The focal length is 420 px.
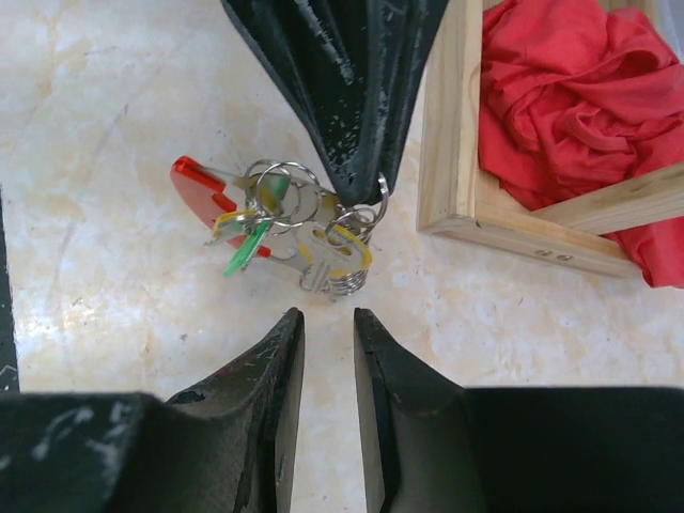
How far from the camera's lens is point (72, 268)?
0.791 feet

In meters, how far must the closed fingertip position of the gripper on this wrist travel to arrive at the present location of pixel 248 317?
0.138

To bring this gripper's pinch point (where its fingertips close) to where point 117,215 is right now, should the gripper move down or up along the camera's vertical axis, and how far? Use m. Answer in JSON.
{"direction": "up", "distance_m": 0.047}

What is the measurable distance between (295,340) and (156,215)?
177mm

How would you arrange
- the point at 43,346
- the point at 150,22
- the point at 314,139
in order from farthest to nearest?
the point at 150,22, the point at 43,346, the point at 314,139

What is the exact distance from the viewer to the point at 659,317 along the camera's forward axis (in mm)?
430

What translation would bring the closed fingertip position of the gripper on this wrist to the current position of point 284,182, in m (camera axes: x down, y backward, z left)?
(-0.051, -0.017, 0.019)

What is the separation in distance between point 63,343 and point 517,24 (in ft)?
1.276

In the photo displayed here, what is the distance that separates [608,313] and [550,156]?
0.595 feet

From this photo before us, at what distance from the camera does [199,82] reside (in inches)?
11.34

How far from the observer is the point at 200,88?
0.288 m

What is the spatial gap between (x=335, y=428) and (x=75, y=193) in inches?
8.69

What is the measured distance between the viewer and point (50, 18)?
0.260 metres

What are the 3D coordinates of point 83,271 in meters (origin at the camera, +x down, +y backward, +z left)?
(0.007, -0.243, 0.151)

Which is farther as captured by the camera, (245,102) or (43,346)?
(245,102)

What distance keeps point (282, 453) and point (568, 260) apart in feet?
1.102

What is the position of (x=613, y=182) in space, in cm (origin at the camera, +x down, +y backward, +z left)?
(-6.5, -34.7, -22.8)

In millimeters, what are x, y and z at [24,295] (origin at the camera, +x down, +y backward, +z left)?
(20, -230, 177)

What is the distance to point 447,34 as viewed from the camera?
0.345 meters

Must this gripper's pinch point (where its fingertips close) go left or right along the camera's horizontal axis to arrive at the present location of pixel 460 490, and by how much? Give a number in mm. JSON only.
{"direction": "right", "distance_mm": 17}

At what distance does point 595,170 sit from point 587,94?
0.059m

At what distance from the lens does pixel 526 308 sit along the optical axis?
0.364 meters

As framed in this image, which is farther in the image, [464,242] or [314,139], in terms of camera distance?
[464,242]

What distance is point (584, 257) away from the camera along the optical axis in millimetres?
344

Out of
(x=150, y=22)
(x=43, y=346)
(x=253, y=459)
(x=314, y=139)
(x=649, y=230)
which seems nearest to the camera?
(x=253, y=459)

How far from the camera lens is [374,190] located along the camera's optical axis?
13.0 centimetres

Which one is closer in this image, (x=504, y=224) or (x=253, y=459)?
(x=253, y=459)
